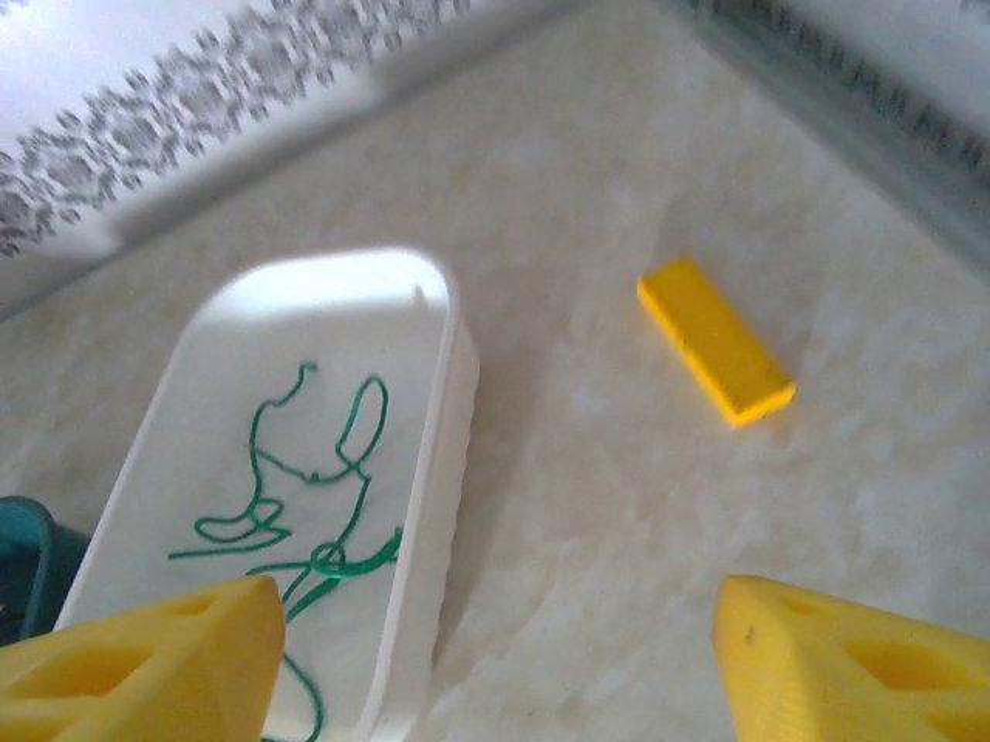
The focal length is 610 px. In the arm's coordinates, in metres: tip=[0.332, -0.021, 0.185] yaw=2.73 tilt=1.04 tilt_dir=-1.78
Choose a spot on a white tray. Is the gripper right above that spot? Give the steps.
White tray: at (356, 313)
Where the gripper would land: (646, 692)
Error right in the picture: about -0.149 m
Error up in the picture: about 0.216 m
Picture right, in the arm's axes = (cos(yaw), sin(yaw)) = (cos(2.73), sin(2.73)) = (-0.916, 0.400)
Picture up, in the arm's axes = (-sin(yaw), cos(yaw)) = (-0.400, -0.916)
Move = error right * picture right + error up * picture up = -0.149 * (-0.916, 0.400) + 0.216 * (-0.400, -0.916) = (0.050, -0.257) m
New position = tip + move = (0.332, -0.021) + (0.050, -0.257) = (0.382, -0.278) m
Length of the move = sqrt(0.050^2 + (-0.257)^2) = 0.262 m
Lined up (within 0.02 m)? 0.262 >= 0.02, so no
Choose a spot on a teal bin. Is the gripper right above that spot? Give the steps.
Teal bin: at (42, 552)
Where the gripper would land: (646, 692)
Error right in the picture: about -0.263 m
Error up in the picture: about 0.061 m
Picture right, in the arm's axes = (cos(yaw), sin(yaw)) = (cos(2.73), sin(2.73)) = (-0.916, 0.400)
Picture up, in the arm's axes = (-sin(yaw), cos(yaw)) = (-0.400, -0.916)
Move = error right * picture right + error up * picture up = -0.263 * (-0.916, 0.400) + 0.061 * (-0.400, -0.916) = (0.217, -0.161) m
New position = tip + move = (0.332, -0.021) + (0.217, -0.161) = (0.549, -0.182) m
Length of the move = sqrt(0.217^2 + (-0.161)^2) = 0.270 m
Lined up (within 0.02 m)? 0.270 >= 0.02, so no
